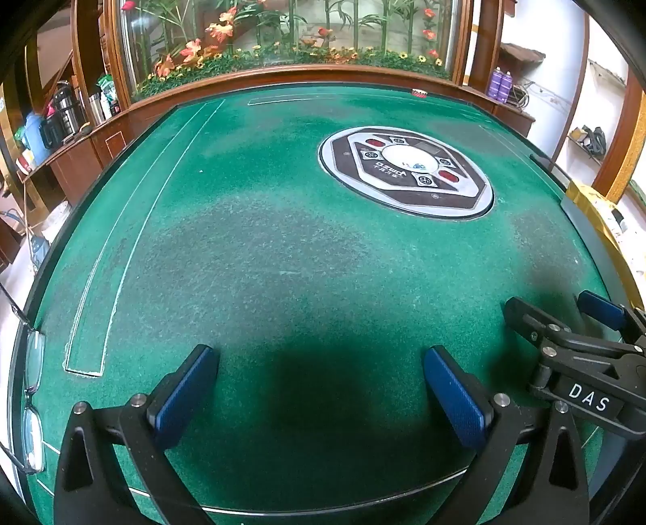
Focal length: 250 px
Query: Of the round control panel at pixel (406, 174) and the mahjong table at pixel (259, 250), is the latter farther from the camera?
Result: Nope.
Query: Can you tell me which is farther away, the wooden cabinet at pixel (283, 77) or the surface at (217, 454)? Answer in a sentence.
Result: Depth comparison of the wooden cabinet at pixel (283, 77) and the surface at (217, 454): the farther is the wooden cabinet at pixel (283, 77).
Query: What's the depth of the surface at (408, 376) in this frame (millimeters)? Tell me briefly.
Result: The depth of the surface at (408, 376) is 107 mm.
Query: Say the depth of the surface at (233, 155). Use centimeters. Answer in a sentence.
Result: The estimated depth of the surface at (233, 155) from the camera is 23.4 cm.
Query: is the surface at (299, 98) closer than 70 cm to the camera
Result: Yep.
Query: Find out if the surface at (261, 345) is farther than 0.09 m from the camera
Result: Yep.
